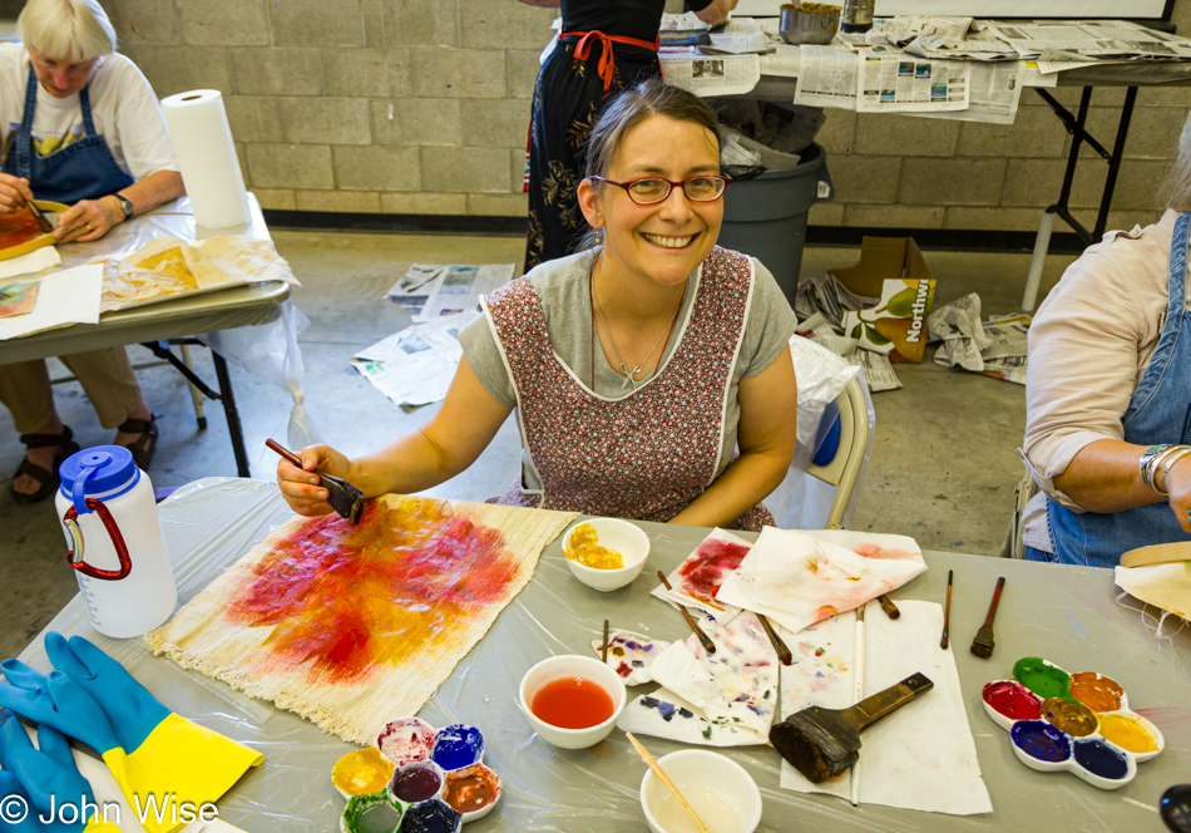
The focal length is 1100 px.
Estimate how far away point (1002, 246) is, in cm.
414.2
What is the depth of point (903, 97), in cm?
292.5
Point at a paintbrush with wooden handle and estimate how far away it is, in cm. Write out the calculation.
Pixel: (838, 730)
Endpoints: (785, 758), (930, 681)
Span in the image = √((930 − 785)² + (758 − 681)²) = 164 px
Real span ≈ 15.9 cm
Depth = focal length × real span ÷ span in the image = 1100 × 15.9 ÷ 164 = 106.6 cm
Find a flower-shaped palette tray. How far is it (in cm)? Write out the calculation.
Pixel: (1072, 723)
Endpoints: (986, 685), (1150, 758)
Span in the image = √((1150 − 986)² + (758 − 685)²) = 180 px
Real span ≈ 17.8 cm
Depth = focal length × real span ÷ span in the image = 1100 × 17.8 ÷ 180 = 108.8 cm
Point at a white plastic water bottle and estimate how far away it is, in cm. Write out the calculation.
Pixel: (114, 541)
Endpoints: (89, 448), (139, 634)
Span in the image = √((139 − 89)² + (634 − 448)²) = 193 px
Real span ≈ 20.3 cm
Depth = focal length × real span ÷ span in the image = 1100 × 20.3 ÷ 193 = 115.7 cm
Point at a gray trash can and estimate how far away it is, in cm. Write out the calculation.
Pixel: (776, 215)
Endpoints: (756, 257), (811, 143)
Span in the image = √((811 − 756)² + (257 − 143)²) = 127 px
Real span ≈ 35.0 cm
Depth = focal length × real span ÷ span in the image = 1100 × 35.0 ÷ 127 = 303.1 cm
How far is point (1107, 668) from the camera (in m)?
1.173
